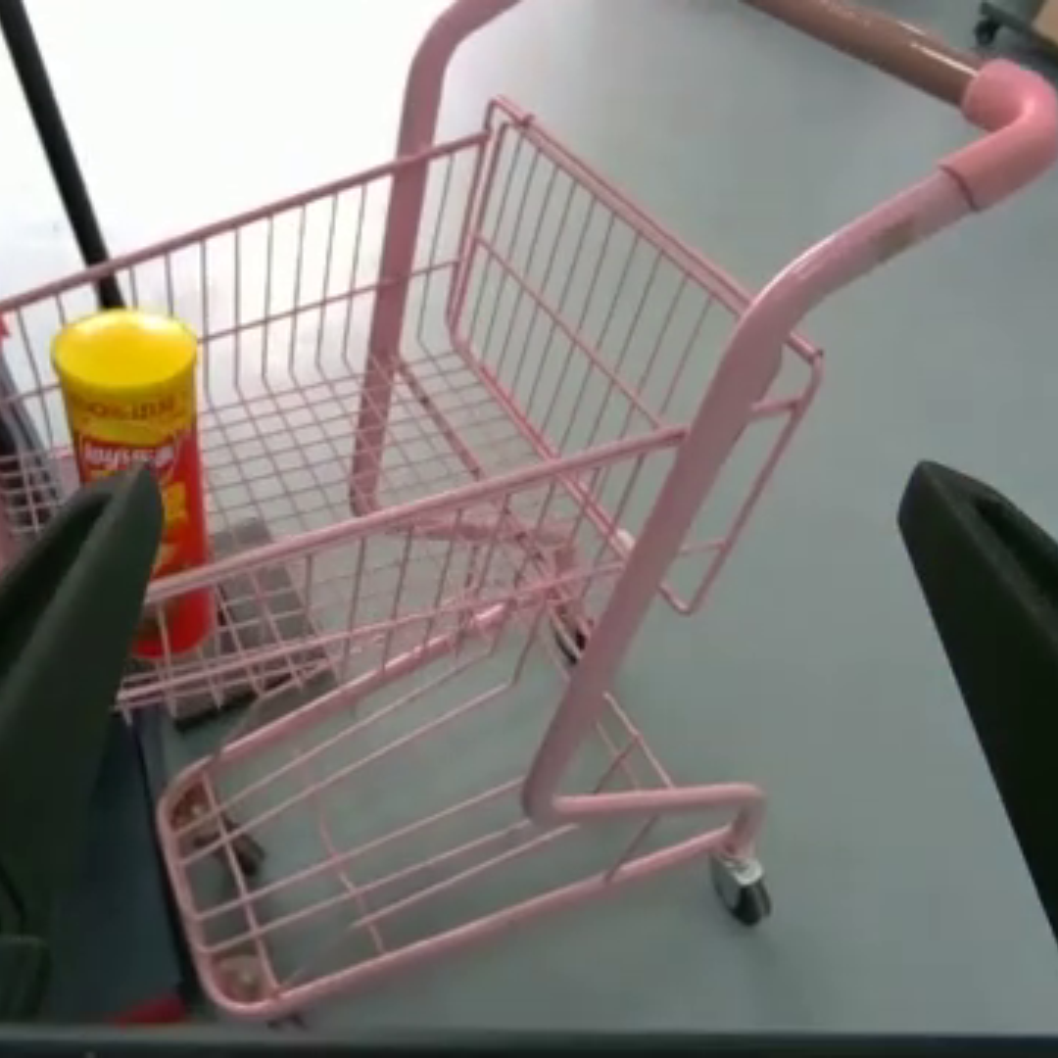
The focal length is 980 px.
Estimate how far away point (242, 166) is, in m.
2.331
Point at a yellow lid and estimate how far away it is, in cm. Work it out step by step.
Position in the image: (119, 351)
Edges: (54, 352), (195, 352)
Span in pixels = 195 - 54 = 141 px
Physical span ≈ 6.7 cm
Depth = focal length × physical span / span in pixels = 980 × 6.7 / 141 = 46.6 cm
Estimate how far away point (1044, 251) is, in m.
2.061
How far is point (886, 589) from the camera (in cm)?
143.0
